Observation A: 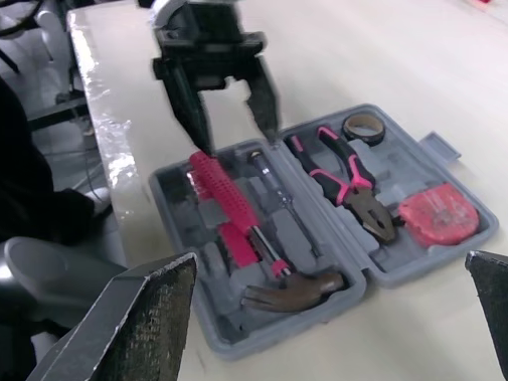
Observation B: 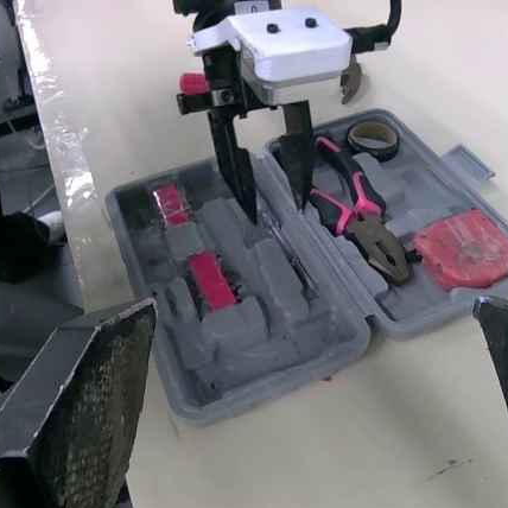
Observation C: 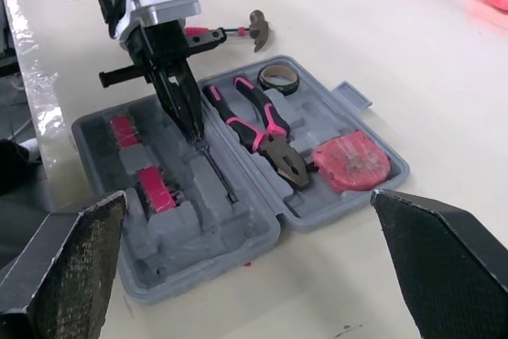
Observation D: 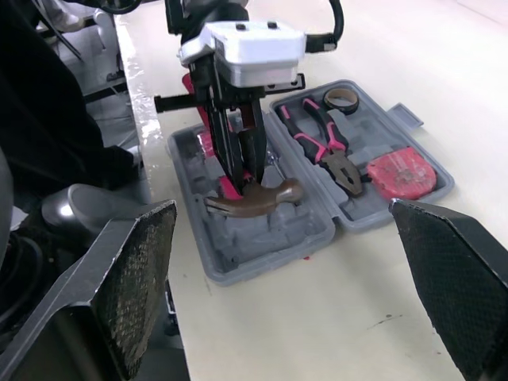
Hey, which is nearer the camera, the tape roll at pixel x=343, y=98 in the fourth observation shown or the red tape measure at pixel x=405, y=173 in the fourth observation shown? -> the red tape measure
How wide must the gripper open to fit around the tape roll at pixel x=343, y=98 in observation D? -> 43 mm
